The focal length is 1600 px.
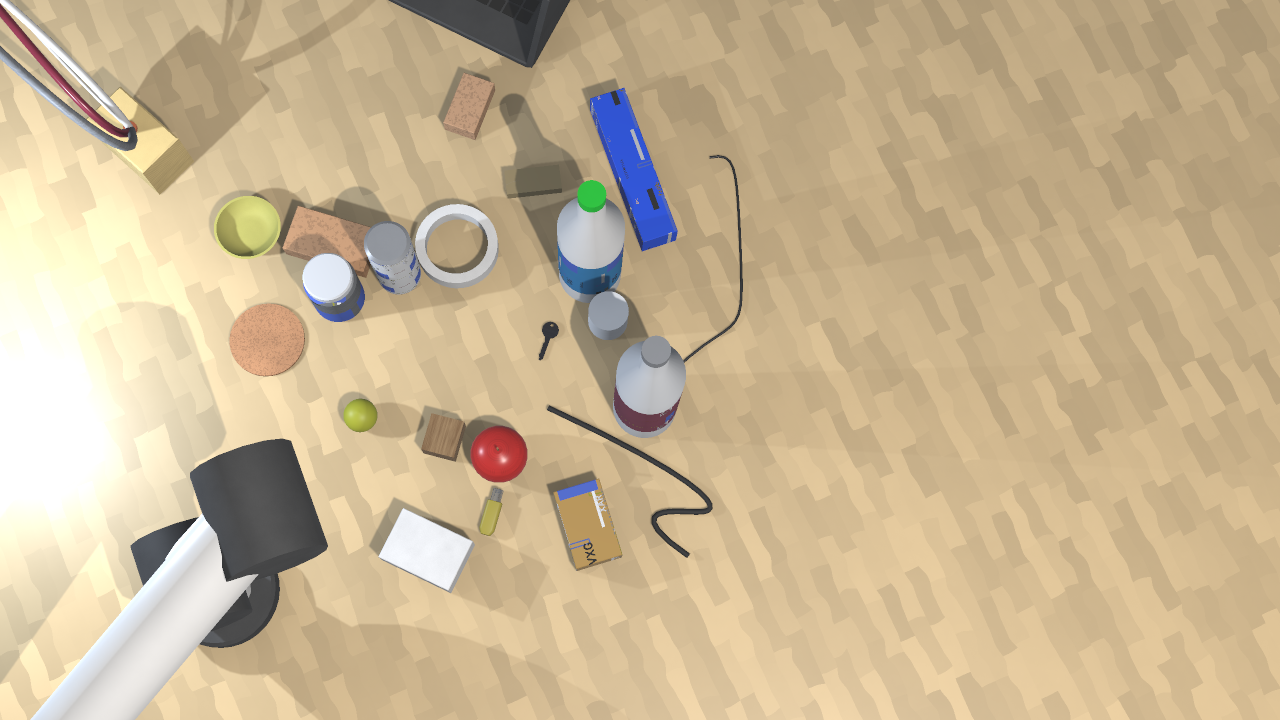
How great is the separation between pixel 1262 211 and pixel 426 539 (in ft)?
3.648

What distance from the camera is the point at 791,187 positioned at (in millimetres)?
1990

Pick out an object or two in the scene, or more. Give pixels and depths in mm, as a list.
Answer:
- bowl (247, 227): 1948 mm

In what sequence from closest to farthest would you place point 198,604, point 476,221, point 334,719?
point 198,604
point 334,719
point 476,221

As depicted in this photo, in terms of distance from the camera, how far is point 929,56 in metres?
2.036

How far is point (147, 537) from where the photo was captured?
1.663 m

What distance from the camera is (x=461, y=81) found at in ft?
6.488

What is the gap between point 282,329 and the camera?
192.2cm

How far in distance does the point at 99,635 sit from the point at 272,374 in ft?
1.174

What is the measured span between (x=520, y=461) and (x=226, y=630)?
1.255 feet

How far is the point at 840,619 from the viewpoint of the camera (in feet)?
6.148

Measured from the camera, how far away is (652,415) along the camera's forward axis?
177.3 cm

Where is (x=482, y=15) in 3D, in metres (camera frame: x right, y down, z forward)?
(-0.198, -0.434, 2.013)

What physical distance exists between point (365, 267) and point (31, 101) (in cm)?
47.5

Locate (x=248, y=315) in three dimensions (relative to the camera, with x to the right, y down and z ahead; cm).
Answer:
(-47.1, -5.4, 192.4)

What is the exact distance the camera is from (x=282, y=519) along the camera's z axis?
145.4 centimetres

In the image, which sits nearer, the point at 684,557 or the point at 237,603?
the point at 237,603

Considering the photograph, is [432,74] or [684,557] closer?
[684,557]
